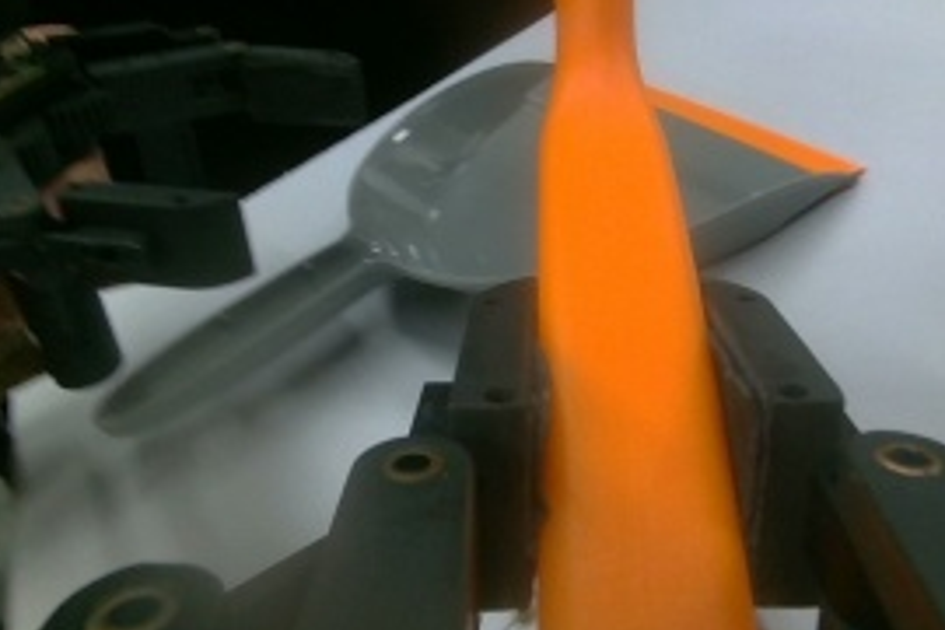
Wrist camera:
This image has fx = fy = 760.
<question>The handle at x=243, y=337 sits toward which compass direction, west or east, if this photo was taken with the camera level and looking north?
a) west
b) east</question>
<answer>a) west</answer>
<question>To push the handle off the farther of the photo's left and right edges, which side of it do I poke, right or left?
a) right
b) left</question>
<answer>b) left</answer>
